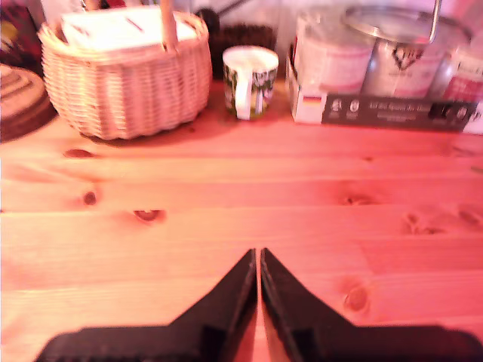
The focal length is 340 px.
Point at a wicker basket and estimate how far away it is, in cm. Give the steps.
Pixel: (124, 84)
Edges: (47, 89), (210, 57)
Apparent span = sqrt((210 - 47)^2 + (89 - 57)^2) = 166 px
True span ≈ 21.8 cm
Depth = focal length * true span / apparent span = 340 * 21.8 / 166 = 44.7 cm
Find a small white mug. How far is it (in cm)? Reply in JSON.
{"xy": [250, 82], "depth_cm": 47.9}
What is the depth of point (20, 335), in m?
0.265
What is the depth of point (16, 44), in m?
0.609
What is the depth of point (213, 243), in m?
0.344
